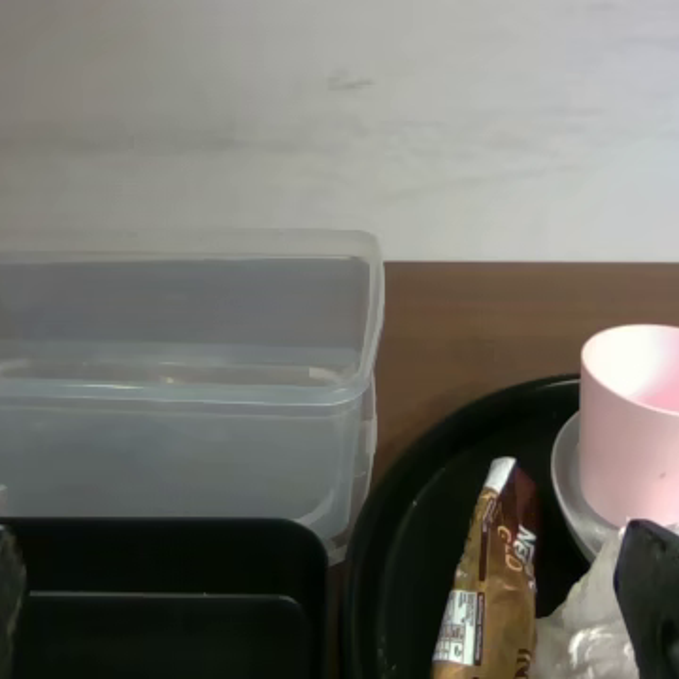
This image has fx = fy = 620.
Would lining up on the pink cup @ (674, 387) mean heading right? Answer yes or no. yes
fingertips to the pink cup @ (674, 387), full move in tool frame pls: 17.2 centimetres right, then 8.0 centimetres down, then 18.9 centimetres forward
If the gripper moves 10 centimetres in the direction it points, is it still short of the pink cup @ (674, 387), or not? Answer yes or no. yes
